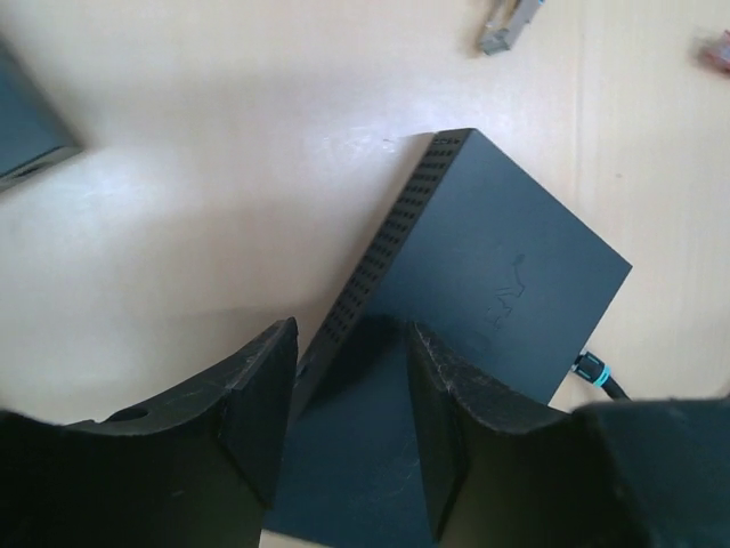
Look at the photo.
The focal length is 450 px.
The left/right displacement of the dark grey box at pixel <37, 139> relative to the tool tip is 7.6 centimetres left.
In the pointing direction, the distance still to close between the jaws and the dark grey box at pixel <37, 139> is 1.5 centimetres.
